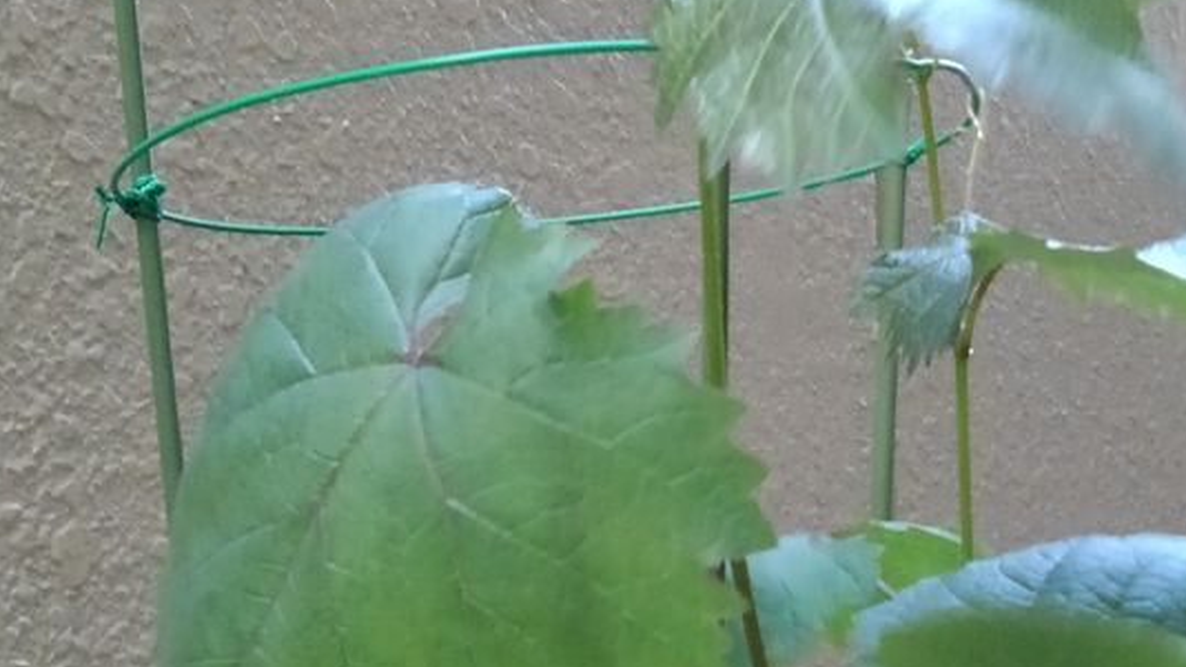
Distance from the green wire support ring seen at [154, 191] to the green metal garden stake seen at [890, 242] (inches)? Digits only.
=> 8.8
Does the green metal garden stake seen at [890, 242] fall at a range of less than 16 in from the camera?
=> no
distance camera the green wire support ring seen at [154, 191]
Use inches. Digits only.
=> 28.9
distance the spot at pixel [397, 488] and the spot at pixel [400, 572]
Use inches. Digits only.
=> 0.7
Based on this photo, what's the distance between the spot at pixel [318, 601] and the spot at pixel [714, 497] (inches)? Digits only.
=> 3.5
Give me the range from the camera to the spot at pixel [318, 601]. Use inches. Digits only.
=> 23.3
What's the camera's distance to the spot at pixel [397, 488] (inches)? Digits only.
=> 23.4
What depth does the camera see the spot at pixel [400, 572] at (inches)? Digits only.
=> 23.2
